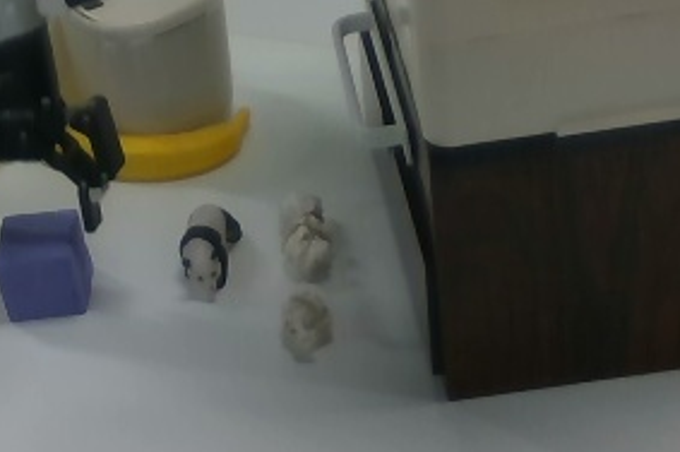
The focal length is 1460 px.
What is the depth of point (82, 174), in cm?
106.9
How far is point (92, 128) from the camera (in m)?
1.050
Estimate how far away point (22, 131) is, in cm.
105.7
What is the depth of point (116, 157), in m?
1.079
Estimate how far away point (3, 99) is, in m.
1.031
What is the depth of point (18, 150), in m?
1.075
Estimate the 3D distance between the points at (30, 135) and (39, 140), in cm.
0.8
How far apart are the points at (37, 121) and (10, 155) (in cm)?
3.8
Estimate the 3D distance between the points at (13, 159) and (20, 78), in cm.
7.9
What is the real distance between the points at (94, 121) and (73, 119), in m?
0.021
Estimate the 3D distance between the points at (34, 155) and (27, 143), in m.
0.016
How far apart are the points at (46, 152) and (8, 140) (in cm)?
3.3
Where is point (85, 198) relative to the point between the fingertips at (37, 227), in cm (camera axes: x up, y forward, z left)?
2.4, -3.5, -4.0
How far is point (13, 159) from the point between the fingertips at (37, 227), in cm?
6.4
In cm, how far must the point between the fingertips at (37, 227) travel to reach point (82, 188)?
6.4
